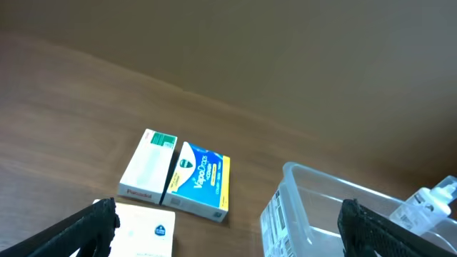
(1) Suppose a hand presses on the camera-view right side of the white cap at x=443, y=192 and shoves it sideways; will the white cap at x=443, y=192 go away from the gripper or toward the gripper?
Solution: Toward the gripper
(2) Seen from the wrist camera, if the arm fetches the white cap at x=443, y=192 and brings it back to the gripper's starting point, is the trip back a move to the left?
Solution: Yes
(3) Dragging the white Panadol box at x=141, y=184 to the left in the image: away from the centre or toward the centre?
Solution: Away from the centre
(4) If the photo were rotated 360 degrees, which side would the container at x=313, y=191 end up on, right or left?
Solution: Right
